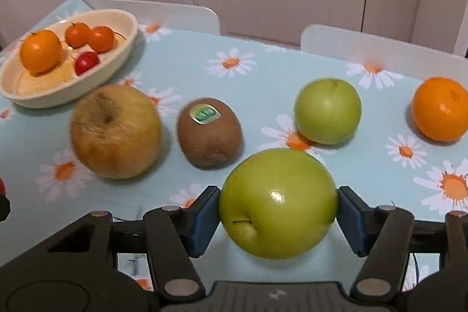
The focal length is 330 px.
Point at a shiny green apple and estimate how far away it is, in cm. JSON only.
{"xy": [278, 201], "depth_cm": 11.5}
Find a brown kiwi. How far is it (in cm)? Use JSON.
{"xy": [209, 132], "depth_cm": 22.9}
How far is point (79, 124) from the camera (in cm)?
20.2
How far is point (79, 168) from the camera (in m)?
0.243
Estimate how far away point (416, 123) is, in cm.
26.7
